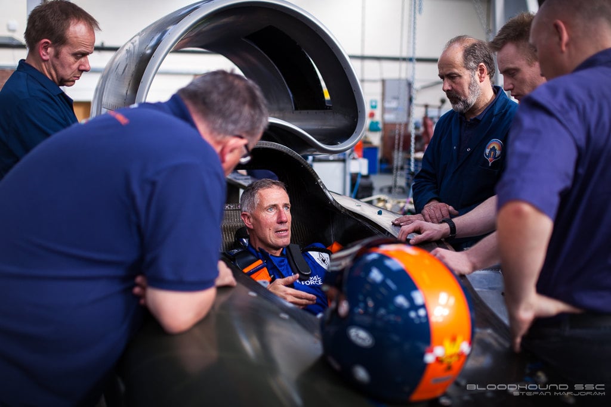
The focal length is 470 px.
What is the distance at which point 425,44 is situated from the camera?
47.5 feet

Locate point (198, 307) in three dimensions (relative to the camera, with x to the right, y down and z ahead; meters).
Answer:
(-0.28, 0.28, 1.25)

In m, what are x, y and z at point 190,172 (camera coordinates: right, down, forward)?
(-0.28, -0.08, 1.14)

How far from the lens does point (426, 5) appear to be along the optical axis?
14.1 m

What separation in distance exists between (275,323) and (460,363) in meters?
0.53

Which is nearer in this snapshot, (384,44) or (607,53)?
(607,53)

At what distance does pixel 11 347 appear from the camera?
122cm

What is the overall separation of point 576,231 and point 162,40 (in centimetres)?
199

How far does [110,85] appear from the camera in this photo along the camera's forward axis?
8.13 ft

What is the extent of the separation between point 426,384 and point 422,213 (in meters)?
1.63

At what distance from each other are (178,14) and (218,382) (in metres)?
2.01

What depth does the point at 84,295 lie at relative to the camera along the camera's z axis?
1.20m

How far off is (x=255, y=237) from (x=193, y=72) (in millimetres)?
10631

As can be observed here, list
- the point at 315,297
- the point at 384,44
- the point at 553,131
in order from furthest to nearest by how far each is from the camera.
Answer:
the point at 384,44
the point at 315,297
the point at 553,131

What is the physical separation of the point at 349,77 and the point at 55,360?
97.7 inches

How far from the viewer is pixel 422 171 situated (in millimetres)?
3000

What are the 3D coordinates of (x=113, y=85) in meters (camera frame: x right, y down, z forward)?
(-1.00, -0.62, 2.45)

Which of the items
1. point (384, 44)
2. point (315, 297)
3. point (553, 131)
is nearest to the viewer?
point (553, 131)

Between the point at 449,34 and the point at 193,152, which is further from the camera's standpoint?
the point at 449,34

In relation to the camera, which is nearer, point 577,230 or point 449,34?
point 577,230

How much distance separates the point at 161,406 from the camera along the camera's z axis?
1161 millimetres

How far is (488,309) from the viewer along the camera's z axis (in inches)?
64.2

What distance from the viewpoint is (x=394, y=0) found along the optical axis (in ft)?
45.7
